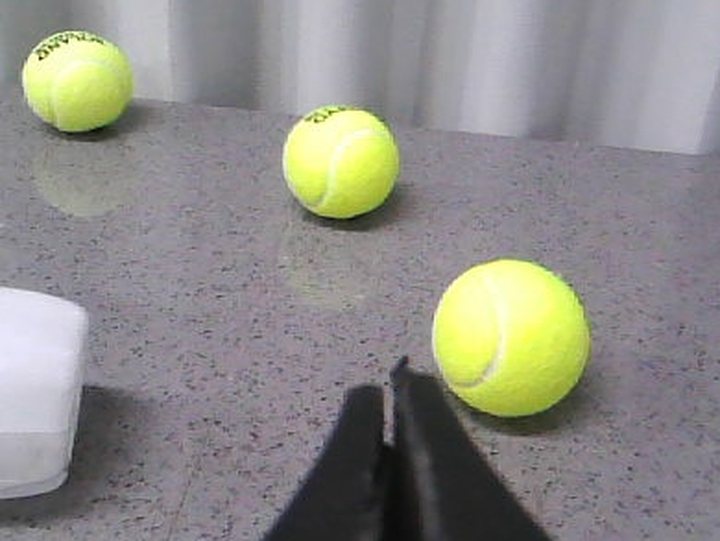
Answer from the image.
Pixel (320, 163) vs pixel (152, 521), which is nearer the lens? Tell me briefly.

Pixel (152, 521) is closer to the camera.

From the camera, how far is pixel (541, 307)? Tell me briefly.

The depth is 14.8 inches.

What's the camera depth reading for pixel (285, 484)? Tell me briefly.

Approximately 14.3 inches.

How far is pixel (322, 410) from me, looking through this camera? Tell me briefly.

Somewhere near 15.8 inches.

What's the distance from my viewpoint to pixel (335, 48)? Tell me briefly.

Estimated at 25.7 inches.

Is pixel (12, 163) less than 30 inches out from the lens? True or false?

true

